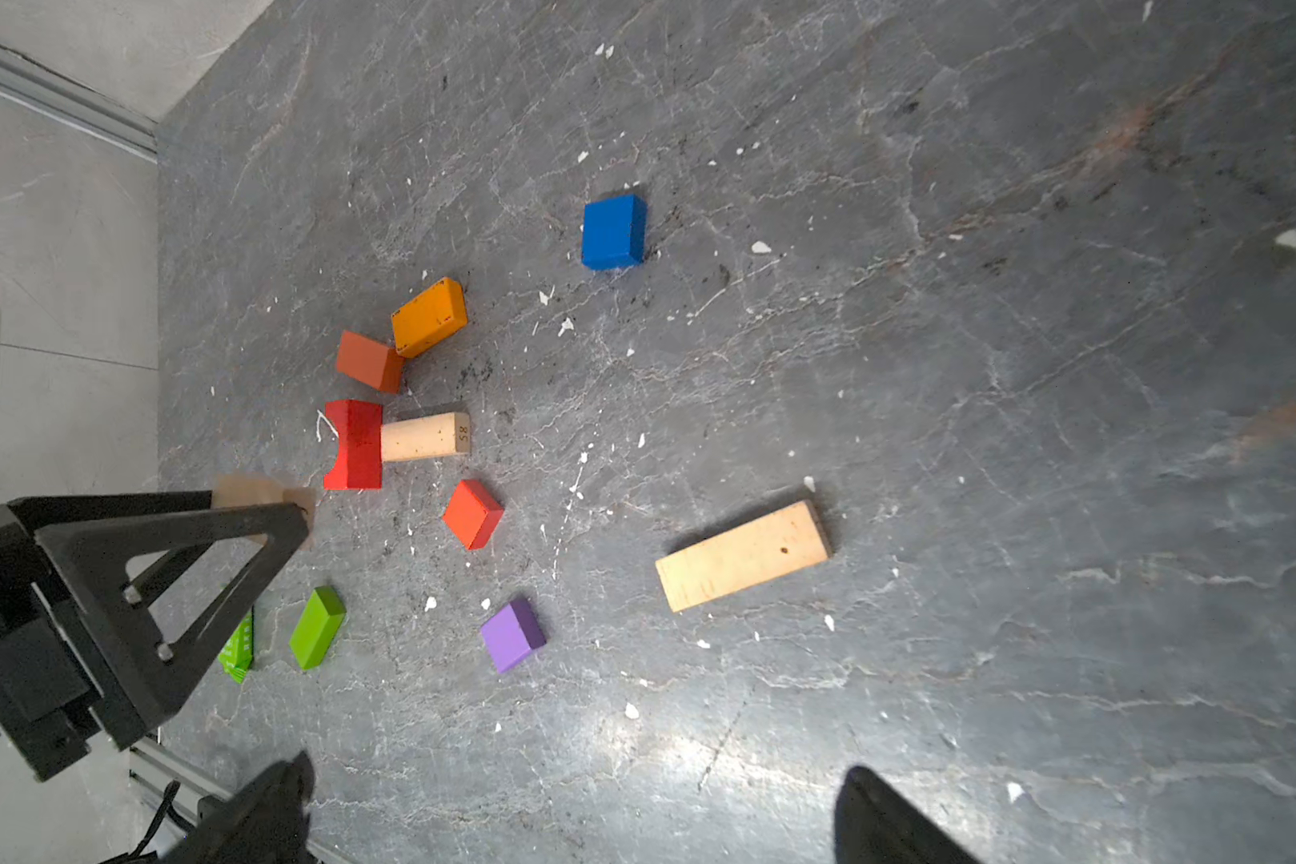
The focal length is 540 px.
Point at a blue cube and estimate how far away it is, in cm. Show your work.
Location: (612, 218)
Opposite edges: (583, 230), (644, 233)
Apparent size = √((644 − 583)² + (233 − 230)²) = 61 px
Actual size ≈ 3.3 cm
Depth = focal length × actual size ÷ apparent size = 540 × 3.3 ÷ 61 = 29.2 cm
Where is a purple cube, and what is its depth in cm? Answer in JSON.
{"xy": [511, 635], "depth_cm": 31.3}
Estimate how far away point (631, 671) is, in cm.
28.6
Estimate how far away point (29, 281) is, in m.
0.620
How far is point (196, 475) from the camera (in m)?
0.587
